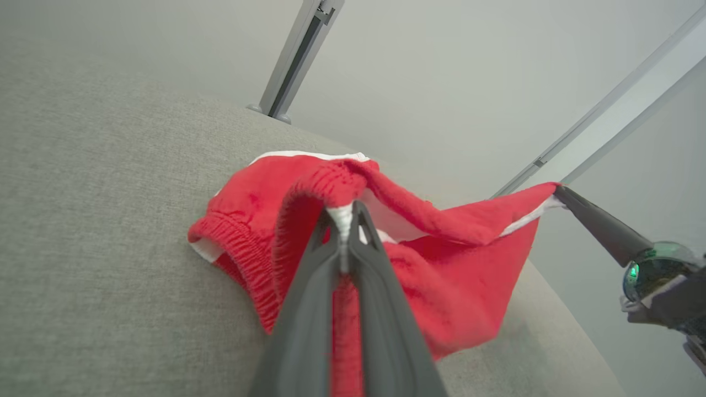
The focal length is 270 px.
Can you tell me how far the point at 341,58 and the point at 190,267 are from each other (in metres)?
0.589

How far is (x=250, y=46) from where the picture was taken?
0.546 meters

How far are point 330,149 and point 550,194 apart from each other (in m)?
0.268

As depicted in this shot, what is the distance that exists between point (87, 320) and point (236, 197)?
0.312ft

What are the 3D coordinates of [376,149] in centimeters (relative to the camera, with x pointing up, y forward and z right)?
(12.8, 83.4, 7.7)

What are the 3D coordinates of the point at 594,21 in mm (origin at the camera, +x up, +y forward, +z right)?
(480, 716, 683)

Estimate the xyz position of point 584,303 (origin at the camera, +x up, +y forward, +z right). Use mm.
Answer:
(-382, 879, 787)

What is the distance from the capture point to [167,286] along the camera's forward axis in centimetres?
14.3

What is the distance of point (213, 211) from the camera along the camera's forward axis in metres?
0.171

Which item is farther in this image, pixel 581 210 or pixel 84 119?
pixel 581 210

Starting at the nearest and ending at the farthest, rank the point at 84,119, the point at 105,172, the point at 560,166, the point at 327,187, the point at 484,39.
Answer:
the point at 327,187 → the point at 105,172 → the point at 84,119 → the point at 484,39 → the point at 560,166

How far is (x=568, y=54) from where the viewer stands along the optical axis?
774 mm

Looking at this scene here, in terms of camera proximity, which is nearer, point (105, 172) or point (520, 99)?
point (105, 172)

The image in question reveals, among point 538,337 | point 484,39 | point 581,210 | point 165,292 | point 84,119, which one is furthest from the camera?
point 484,39

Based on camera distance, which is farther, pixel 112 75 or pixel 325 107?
pixel 325 107

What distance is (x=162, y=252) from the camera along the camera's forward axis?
0.507 ft

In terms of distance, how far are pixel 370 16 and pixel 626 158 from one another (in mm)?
1090

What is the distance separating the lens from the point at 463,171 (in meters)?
1.012

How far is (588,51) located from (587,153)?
428 mm

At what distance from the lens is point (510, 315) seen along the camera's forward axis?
32.2 centimetres

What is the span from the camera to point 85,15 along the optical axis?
1.409 feet

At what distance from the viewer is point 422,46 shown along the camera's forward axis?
653 mm

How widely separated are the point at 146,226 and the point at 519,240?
0.917 feet
